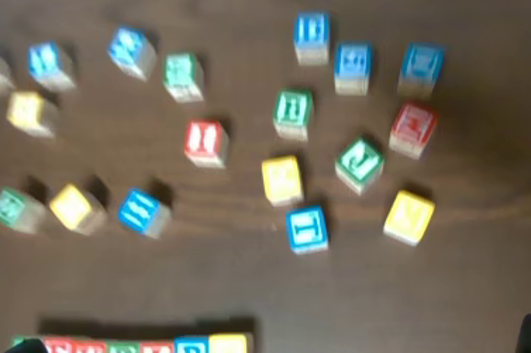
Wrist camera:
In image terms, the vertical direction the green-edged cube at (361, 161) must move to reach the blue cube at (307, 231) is down.
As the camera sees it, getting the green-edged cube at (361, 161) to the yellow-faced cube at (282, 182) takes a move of 2.6 inches to the left, 0.7 inches down and 0.4 inches forward.
